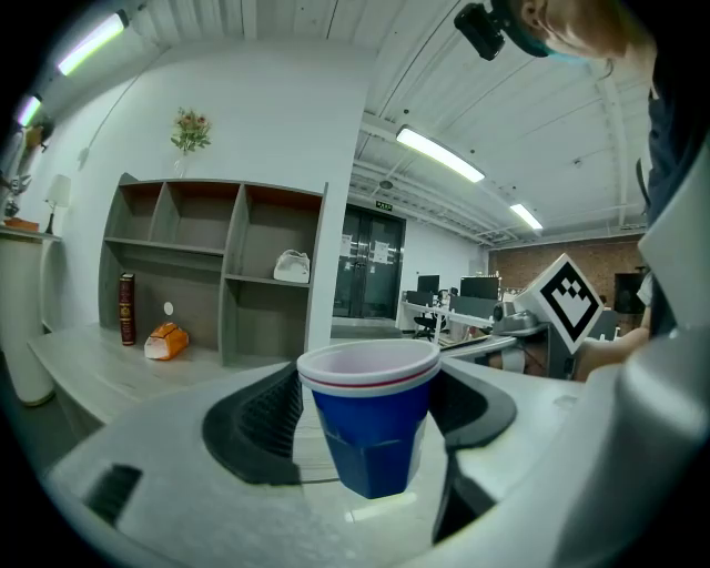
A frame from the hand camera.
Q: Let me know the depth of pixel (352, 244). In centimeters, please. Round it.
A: 336 cm
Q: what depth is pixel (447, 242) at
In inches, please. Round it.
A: 160 in
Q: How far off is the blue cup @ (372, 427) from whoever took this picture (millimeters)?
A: 74 mm
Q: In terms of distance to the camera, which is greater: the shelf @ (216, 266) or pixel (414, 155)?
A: pixel (414, 155)
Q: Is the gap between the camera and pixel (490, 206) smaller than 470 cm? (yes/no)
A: yes
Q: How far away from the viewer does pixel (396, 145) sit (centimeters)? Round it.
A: 187 cm
